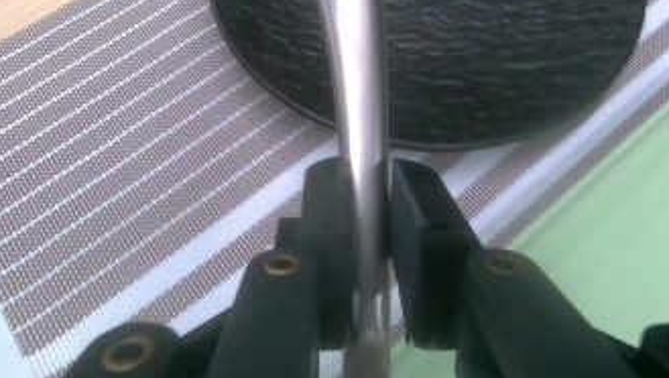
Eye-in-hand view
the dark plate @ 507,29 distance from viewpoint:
0.209 metres.
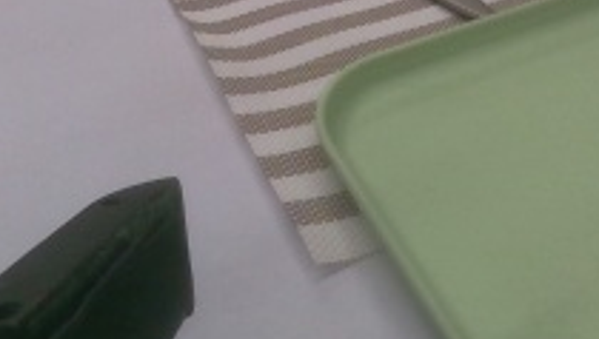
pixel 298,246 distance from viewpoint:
0.185 metres.
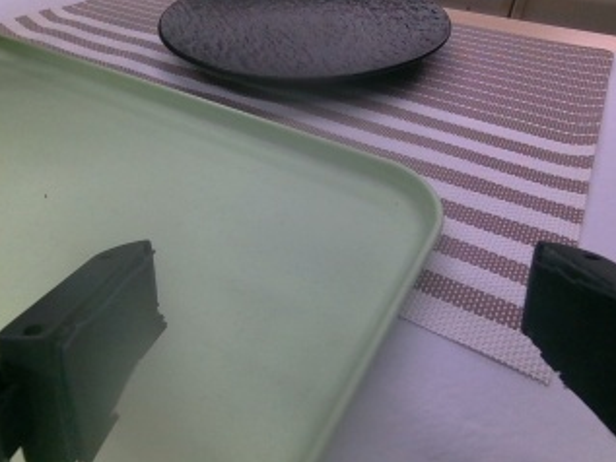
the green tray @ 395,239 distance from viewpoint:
0.175 metres.
